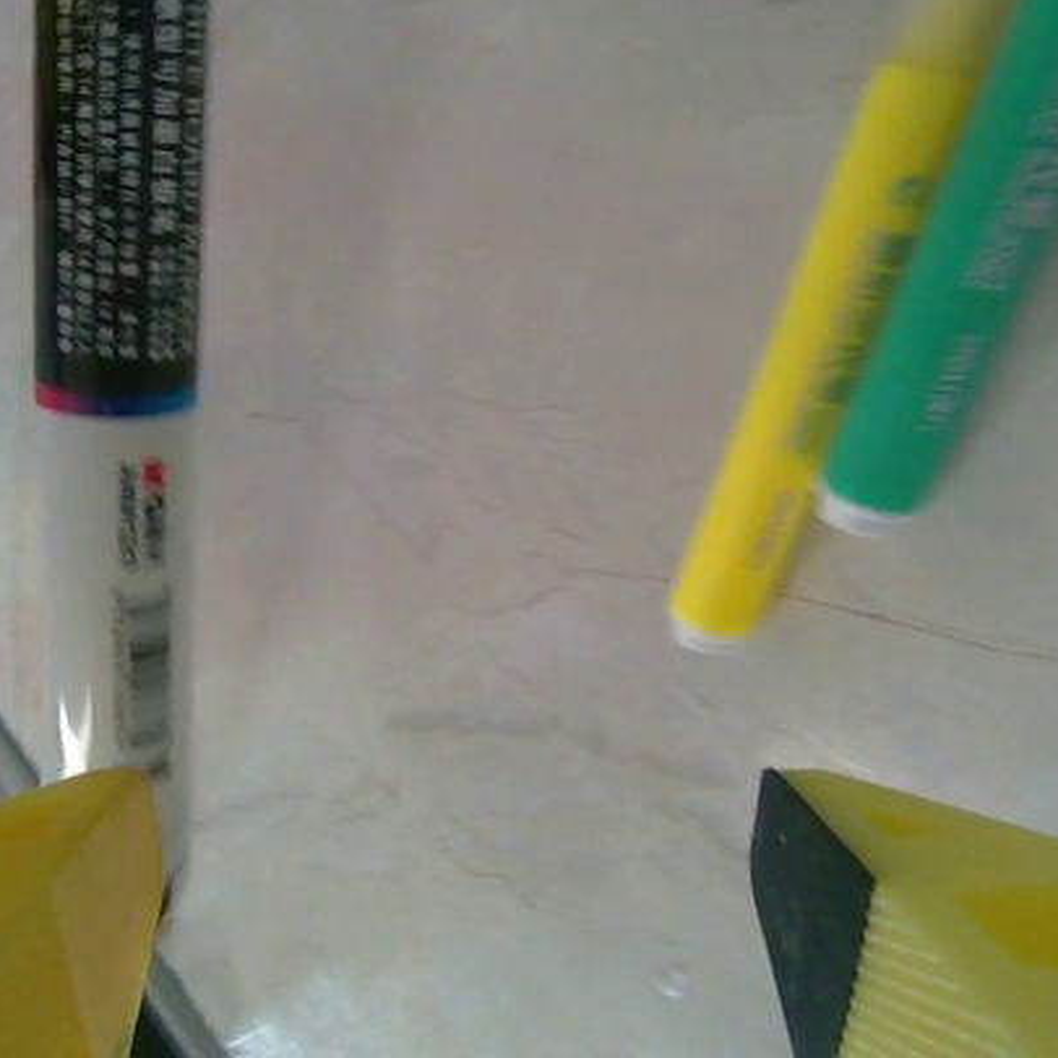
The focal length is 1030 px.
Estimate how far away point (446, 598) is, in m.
0.246
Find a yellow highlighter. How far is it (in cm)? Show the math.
Location: (913, 105)
Endpoints: (821, 202), (913, 240)
Size in the image = sqrt((913 - 821)^2 + (240 - 202)^2) = 100 px
Physical size ≈ 1.4 cm
Depth = focal length * physical size / size in the image = 1030 * 1.4 / 100 = 14.4 cm
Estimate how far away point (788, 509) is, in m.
0.165
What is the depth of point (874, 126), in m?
0.145
